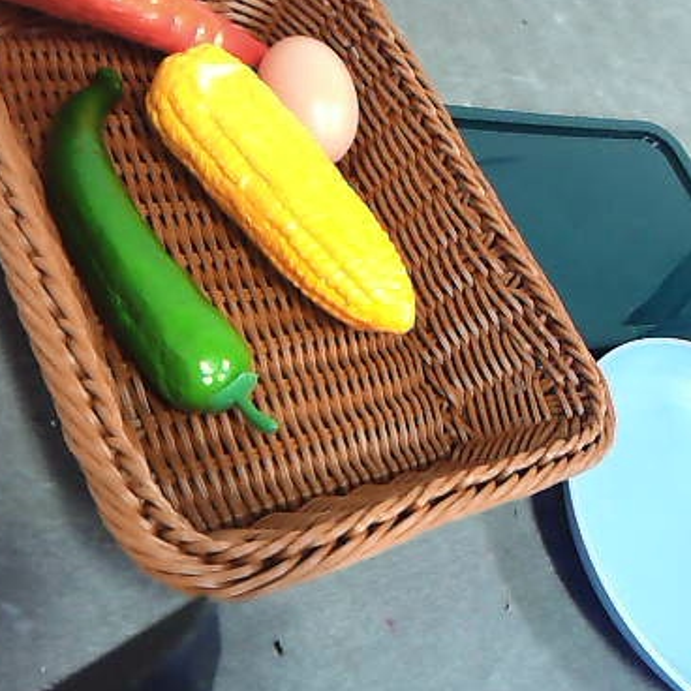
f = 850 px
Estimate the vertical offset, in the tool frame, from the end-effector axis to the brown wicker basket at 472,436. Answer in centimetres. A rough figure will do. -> Down by 7 cm
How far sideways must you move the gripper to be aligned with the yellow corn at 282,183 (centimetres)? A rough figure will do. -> Left by 7 cm
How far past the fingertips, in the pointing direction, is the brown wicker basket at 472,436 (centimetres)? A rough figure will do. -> 23 cm
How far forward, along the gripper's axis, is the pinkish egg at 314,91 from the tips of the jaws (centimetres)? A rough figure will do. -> 28 cm
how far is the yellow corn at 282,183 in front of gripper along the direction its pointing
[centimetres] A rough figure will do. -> 23 cm
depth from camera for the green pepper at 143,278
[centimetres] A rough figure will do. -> 29 cm
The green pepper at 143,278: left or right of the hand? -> Left
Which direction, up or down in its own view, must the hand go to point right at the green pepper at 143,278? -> Up
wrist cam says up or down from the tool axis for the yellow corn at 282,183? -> Up
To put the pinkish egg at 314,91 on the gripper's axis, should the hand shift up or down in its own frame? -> Up
